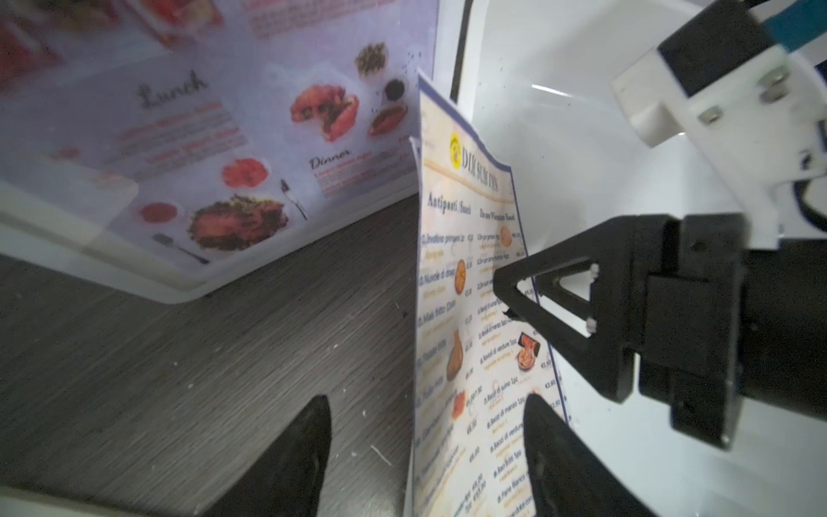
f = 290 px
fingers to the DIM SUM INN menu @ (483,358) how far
around 67 millimeters

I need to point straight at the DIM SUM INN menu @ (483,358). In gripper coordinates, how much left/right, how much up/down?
33 millimeters to the right; 30 millimeters down

